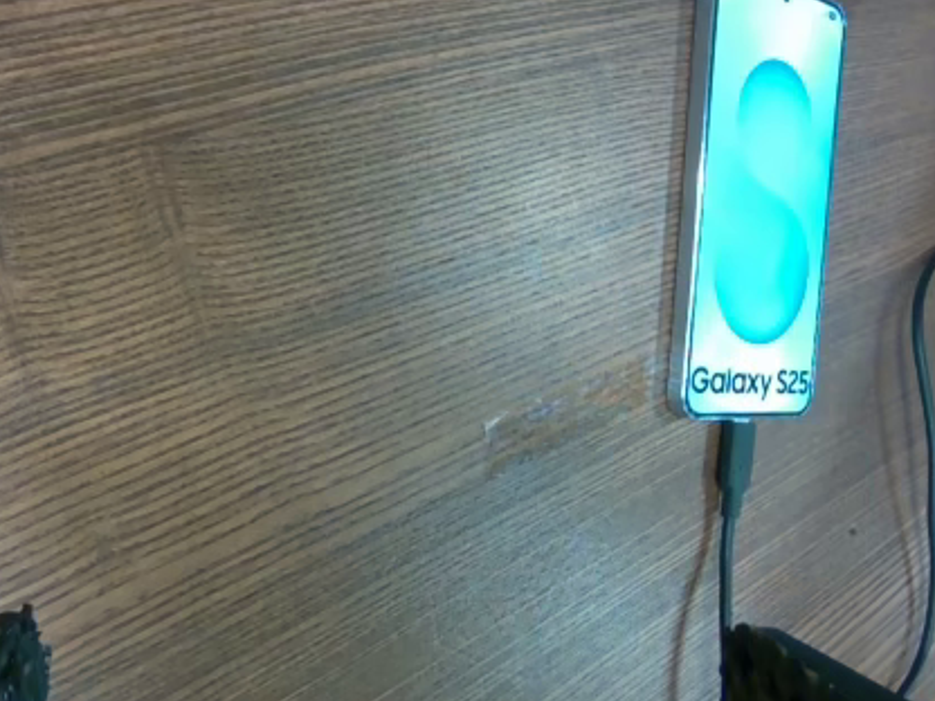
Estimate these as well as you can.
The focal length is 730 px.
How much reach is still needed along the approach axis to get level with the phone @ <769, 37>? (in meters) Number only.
0.190
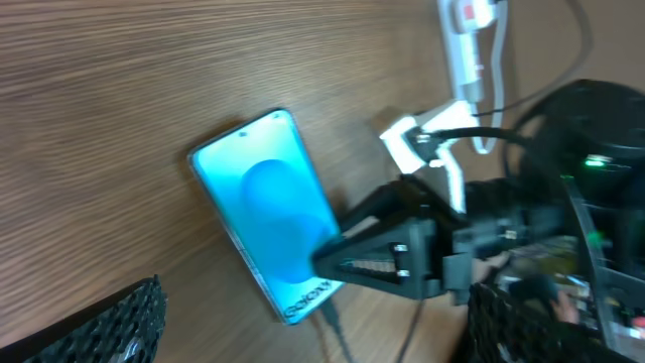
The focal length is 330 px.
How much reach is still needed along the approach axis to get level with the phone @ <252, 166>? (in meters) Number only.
0.114
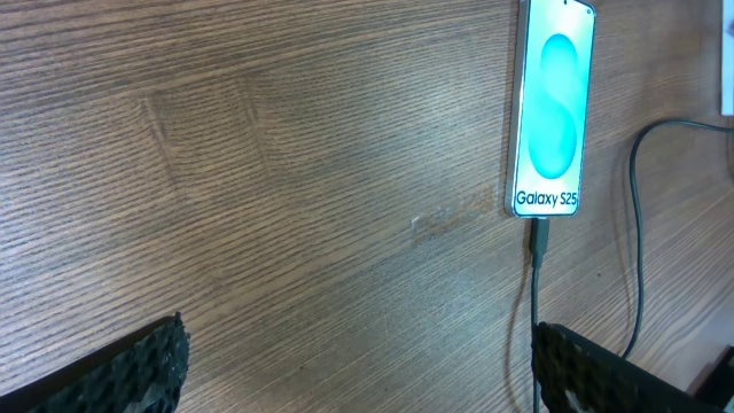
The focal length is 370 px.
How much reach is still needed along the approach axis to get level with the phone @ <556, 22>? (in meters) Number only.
0.190
